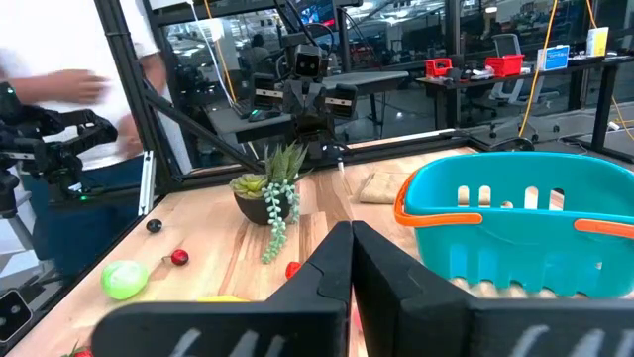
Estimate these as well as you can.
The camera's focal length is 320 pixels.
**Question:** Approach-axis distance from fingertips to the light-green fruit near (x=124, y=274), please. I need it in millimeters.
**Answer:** 226 millimeters

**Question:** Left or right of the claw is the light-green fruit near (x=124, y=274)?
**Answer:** left

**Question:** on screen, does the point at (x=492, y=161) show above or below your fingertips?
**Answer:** above

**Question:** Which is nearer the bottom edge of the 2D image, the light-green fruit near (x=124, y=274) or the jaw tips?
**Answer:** the light-green fruit near (x=124, y=274)

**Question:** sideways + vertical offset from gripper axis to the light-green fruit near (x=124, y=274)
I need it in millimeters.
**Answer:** left: 254 millimeters / down: 189 millimeters

